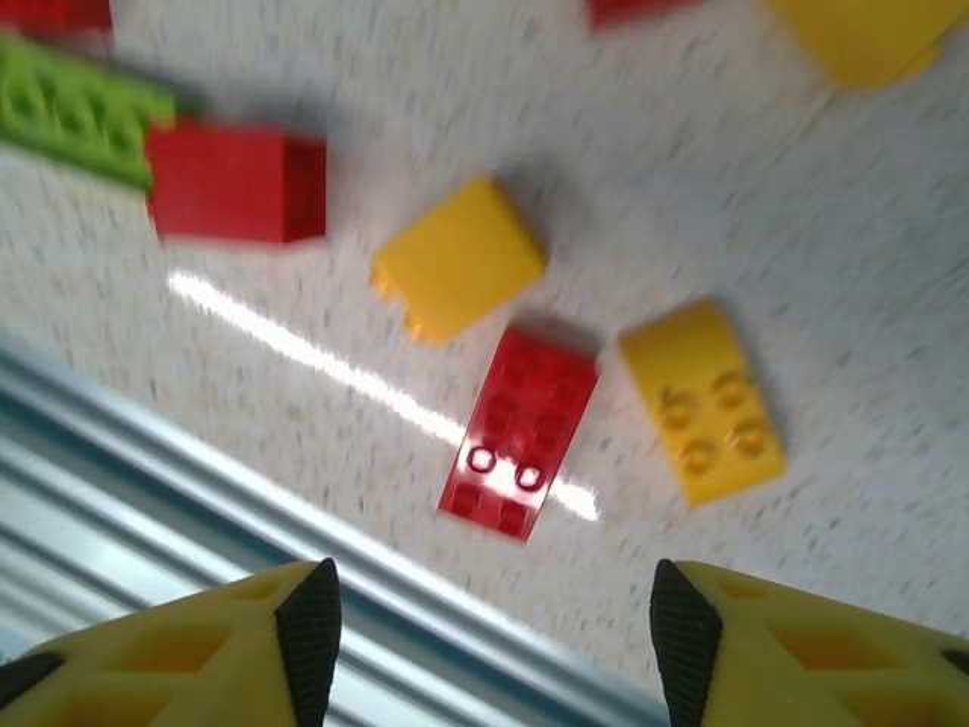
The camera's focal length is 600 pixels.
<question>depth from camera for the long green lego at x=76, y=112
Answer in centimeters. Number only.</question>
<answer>18.0</answer>
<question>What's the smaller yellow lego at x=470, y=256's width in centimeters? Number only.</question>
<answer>3.9</answer>
